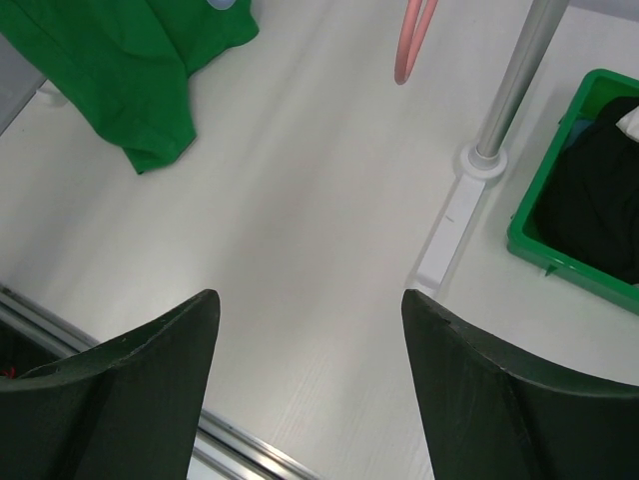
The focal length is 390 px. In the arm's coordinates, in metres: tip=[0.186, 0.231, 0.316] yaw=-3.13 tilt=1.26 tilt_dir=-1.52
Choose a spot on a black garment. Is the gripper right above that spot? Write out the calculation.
Black garment: pixel (586, 210)
Spot straight below the gripper: (343, 365)
Gap right in the picture ≈ 0.246 m
Gap up in the picture ≈ 0.138 m
Picture right, in the arm's axes = (cos(yaw), sin(yaw)) = (cos(-3.13), sin(-3.13)) = (-1.000, -0.012)
Picture up, in the arm's axes = (-sin(yaw), cos(yaw)) = (0.012, -1.000)
Move = gap right × picture right + gap up × picture up = 0.246 × (-1.000, -0.012) + 0.138 × (0.012, -1.000) = (-0.244, -0.141) m
New position = tip + move = (0.186, 0.231) + (-0.244, -0.141) = (-0.058, 0.090) m
Length of the move = √((-0.244)² + (-0.141)²) = 0.282 m
Lined up (within 0.02 m)? 0.282 ≥ 0.02, so no
